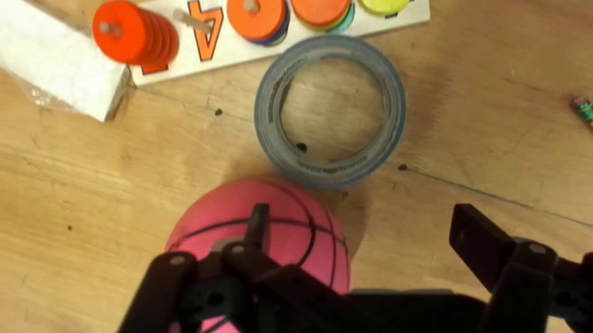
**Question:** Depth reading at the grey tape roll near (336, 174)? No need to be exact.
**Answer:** About 218 mm.

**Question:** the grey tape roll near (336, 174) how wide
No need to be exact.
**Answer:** About 90 mm.

